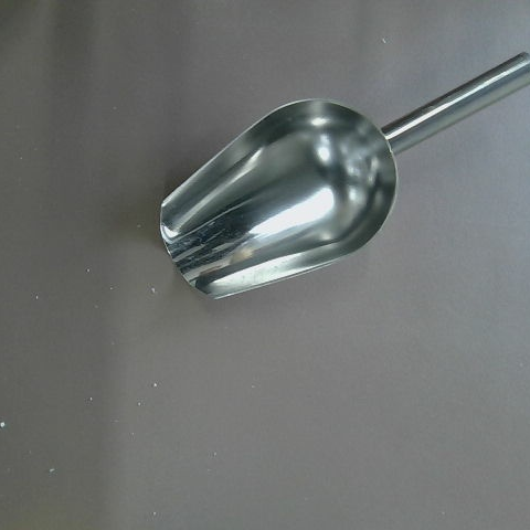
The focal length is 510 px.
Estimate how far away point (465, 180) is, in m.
0.349
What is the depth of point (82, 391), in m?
0.339
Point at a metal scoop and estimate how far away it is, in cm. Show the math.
Location: (279, 220)
Edges: (313, 99), (389, 212)
Apparent span = √((389 - 313)² + (212 - 99)²) = 136 px
Physical span ≈ 8.1 cm
Depth = focal length × physical span / apparent span = 510 × 8.1 / 136 = 30.4 cm
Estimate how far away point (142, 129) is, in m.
0.336
